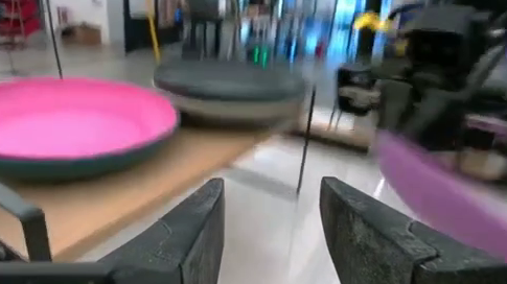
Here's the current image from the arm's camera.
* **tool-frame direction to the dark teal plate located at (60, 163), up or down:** down
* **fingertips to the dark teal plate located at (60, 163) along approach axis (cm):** 12.5
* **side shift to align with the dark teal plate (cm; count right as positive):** -14.1
